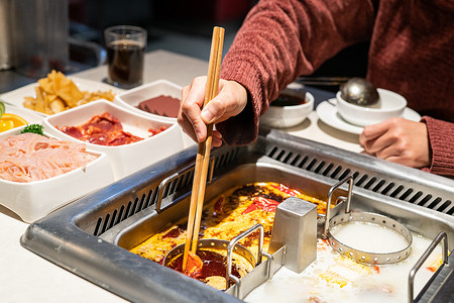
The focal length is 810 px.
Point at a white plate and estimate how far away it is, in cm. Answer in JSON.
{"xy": [344, 125], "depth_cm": 111.7}
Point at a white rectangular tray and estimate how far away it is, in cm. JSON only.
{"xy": [130, 124], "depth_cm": 104.7}
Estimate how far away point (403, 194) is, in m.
0.97
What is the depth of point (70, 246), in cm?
78.6
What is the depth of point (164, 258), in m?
0.84
